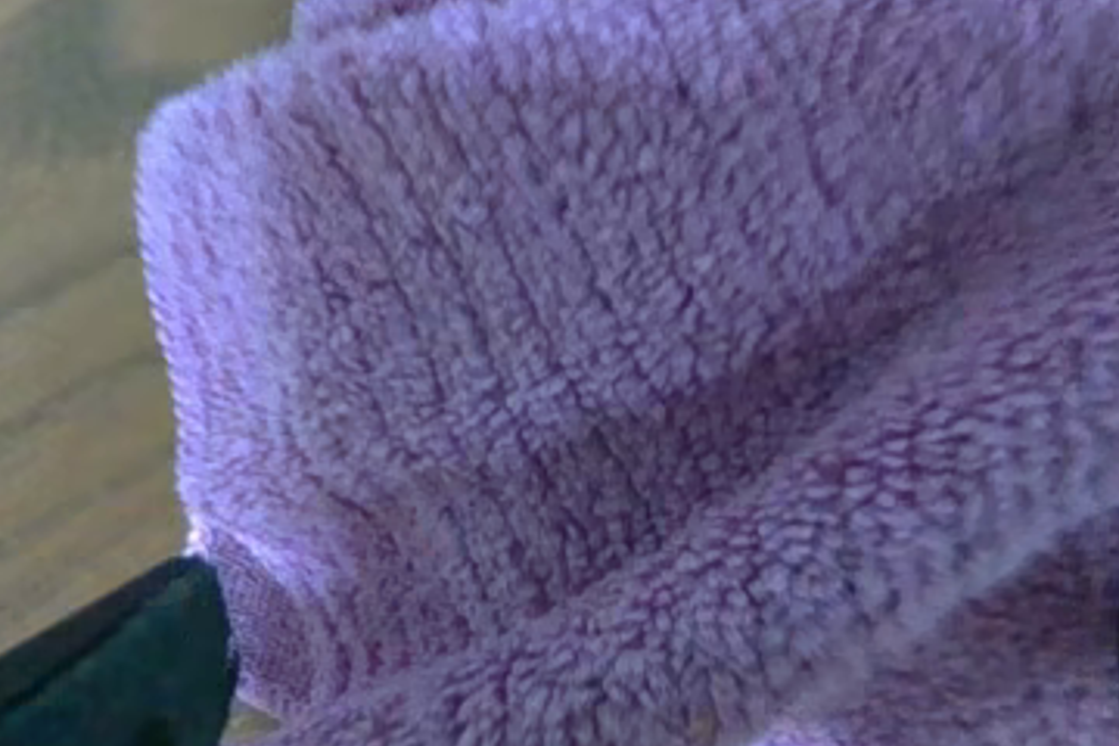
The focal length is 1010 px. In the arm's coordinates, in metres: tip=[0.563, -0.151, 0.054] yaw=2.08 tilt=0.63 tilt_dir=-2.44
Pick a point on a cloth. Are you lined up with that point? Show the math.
Cloth: at (822, 244)
Where the gripper would land, going straight down: (653, 635)
Offset right in the image ≈ 0.016 m
Offset up in the image ≈ 0.038 m
Image right, in the arm's axes = (cos(yaw), sin(yaw)) = (cos(2.08), sin(2.08)) = (-0.487, 0.873)
Image up, in the arm's axes = (-sin(yaw), cos(yaw)) = (-0.873, -0.487)
Move = offset right × image right + offset up × image up = 0.016 × (-0.487, 0.873) + 0.038 × (-0.873, -0.487) = (-0.041, -0.005) m
Target = tip + move = (0.563, -0.151) + (-0.041, -0.005) = (0.522, -0.156) m
Distance to move = √((-0.041)² + (-0.005)²) = 0.041 m
Lined up (within 0.02 m)? 0.041 ≥ 0.02, so no
